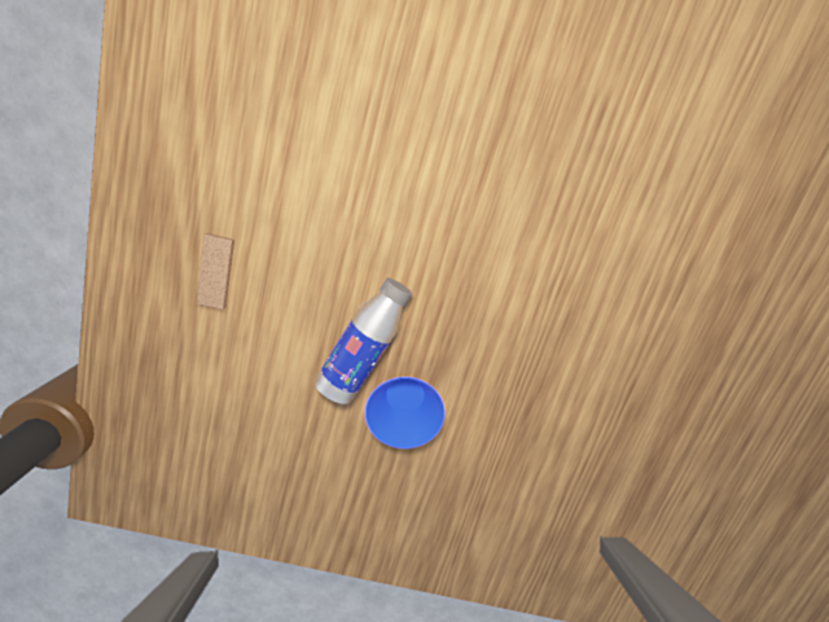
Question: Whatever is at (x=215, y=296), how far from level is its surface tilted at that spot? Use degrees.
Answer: 0 degrees

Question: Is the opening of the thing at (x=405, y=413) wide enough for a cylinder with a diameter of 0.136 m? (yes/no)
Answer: no

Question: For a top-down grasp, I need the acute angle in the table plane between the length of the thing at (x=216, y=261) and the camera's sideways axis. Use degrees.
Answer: 76 degrees

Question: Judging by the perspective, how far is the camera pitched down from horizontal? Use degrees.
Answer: 72 degrees

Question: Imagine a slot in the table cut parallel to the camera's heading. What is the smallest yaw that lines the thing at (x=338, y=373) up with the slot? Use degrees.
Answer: 34 degrees

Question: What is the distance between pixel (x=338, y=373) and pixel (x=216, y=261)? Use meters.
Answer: 0.165 m

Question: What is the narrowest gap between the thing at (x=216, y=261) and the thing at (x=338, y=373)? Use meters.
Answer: 0.117 m

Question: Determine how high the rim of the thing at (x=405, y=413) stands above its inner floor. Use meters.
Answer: 0.040 m

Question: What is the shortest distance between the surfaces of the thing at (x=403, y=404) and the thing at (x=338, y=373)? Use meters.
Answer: 0.015 m

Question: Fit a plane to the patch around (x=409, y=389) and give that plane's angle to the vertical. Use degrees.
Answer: 89 degrees

